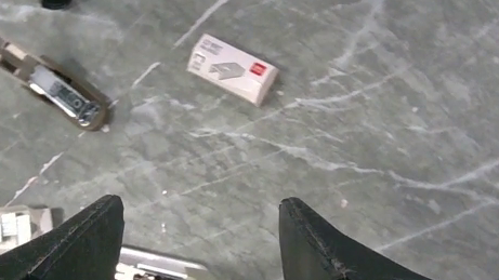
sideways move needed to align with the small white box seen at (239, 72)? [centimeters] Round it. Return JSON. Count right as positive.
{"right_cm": 2}
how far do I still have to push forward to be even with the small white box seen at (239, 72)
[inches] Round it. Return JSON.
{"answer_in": 6}
